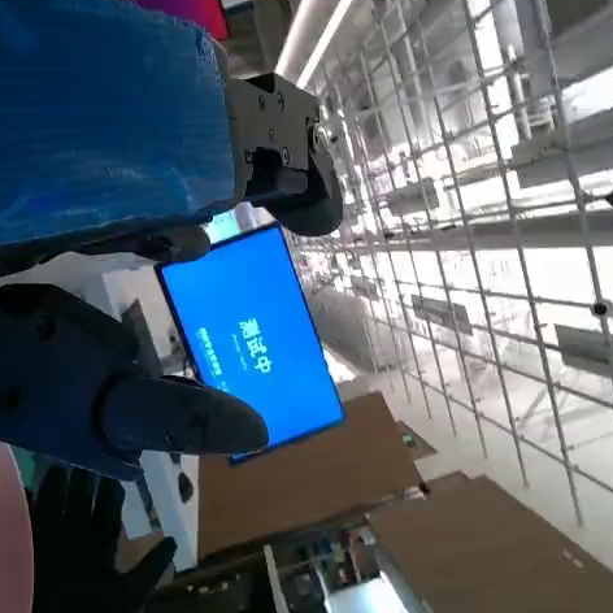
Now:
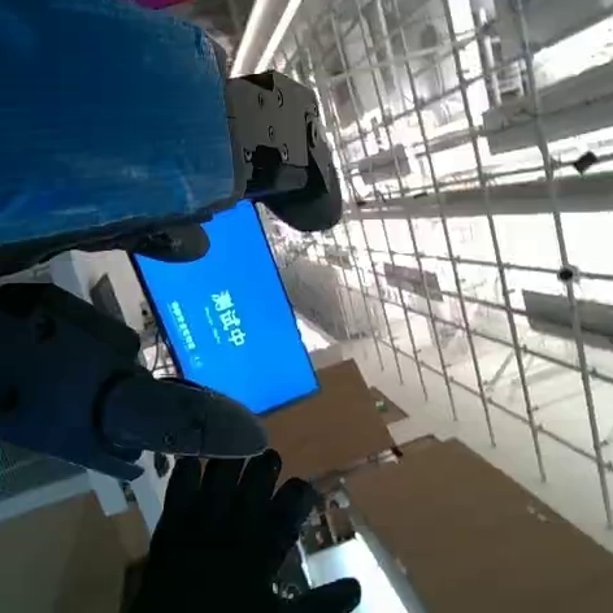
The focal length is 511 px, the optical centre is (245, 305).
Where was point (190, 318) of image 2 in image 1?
[217, 344]
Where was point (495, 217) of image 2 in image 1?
[525, 250]
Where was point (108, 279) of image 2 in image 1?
[139, 304]
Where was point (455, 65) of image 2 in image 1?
[483, 100]
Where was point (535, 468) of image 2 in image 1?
[571, 510]
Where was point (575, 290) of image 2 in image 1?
[611, 325]
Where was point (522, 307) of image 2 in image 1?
[555, 342]
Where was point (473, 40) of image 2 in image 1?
[502, 76]
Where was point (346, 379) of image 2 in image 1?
[372, 412]
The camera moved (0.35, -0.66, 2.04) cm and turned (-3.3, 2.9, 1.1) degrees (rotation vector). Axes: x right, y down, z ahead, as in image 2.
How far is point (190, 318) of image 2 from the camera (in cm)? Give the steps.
Same point in image 1: (217, 344)
Lens distortion: small
Corrected for the turn = (217, 344) rotated by (3.3, -2.9, -1.1) degrees = (192, 315)
Disparity in y = 315 - 318 = -3 px, too small to triangulate
Depth by eye ≈ 138.4 cm
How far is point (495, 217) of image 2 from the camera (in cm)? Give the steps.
Same point in image 1: (525, 250)
Lens distortion: small
Corrected for the turn = (525, 250) rotated by (3.3, -2.9, -1.1) degrees = (493, 217)
Disparity in x = 493 - 495 = -2 px, too small to triangulate
Depth by eye ≈ 355.7 cm
